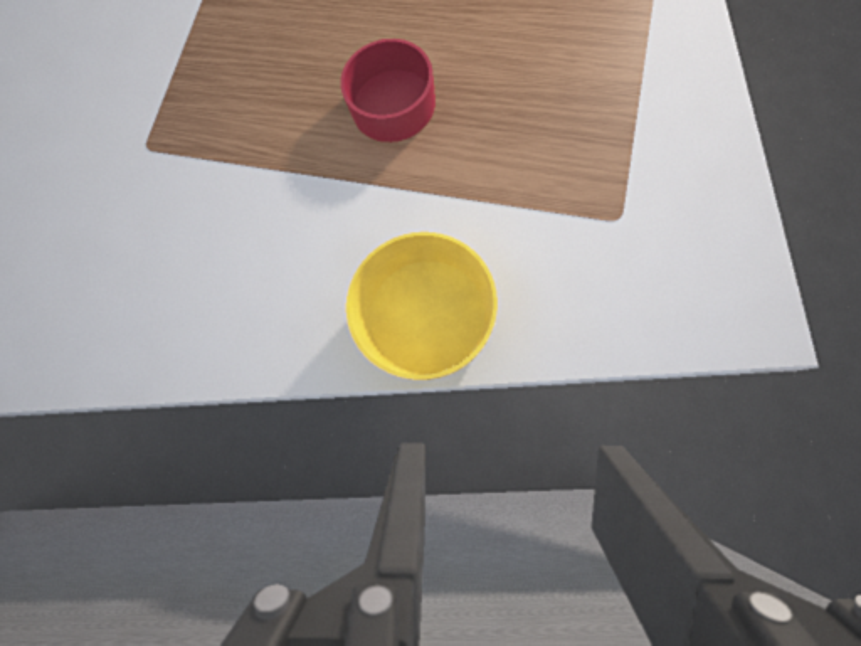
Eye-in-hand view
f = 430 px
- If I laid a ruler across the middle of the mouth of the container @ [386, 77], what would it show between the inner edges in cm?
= 8.6
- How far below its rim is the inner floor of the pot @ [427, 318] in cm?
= 4.7
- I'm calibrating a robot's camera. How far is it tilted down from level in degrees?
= 76
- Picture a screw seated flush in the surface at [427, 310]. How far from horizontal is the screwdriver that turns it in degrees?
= 90
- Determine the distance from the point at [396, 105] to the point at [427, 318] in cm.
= 24.0
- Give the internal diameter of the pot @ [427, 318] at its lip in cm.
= 12.0
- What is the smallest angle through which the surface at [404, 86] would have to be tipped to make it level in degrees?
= 0
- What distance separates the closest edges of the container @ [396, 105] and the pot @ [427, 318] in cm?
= 13.0
